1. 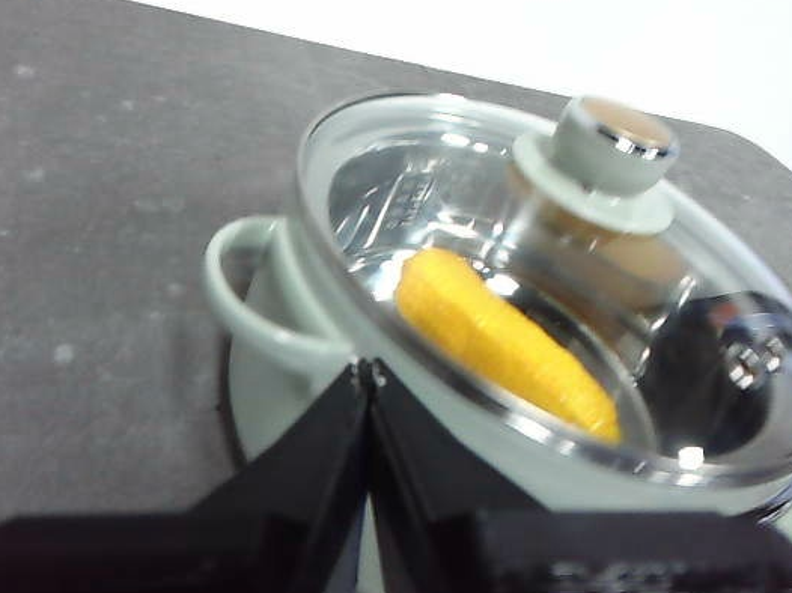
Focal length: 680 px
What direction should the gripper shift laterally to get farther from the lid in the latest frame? left
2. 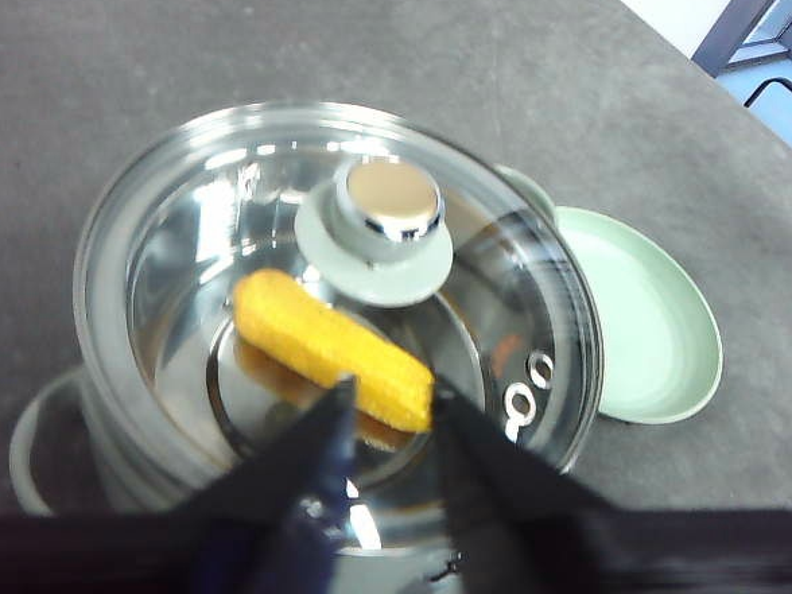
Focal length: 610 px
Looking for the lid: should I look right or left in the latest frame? left
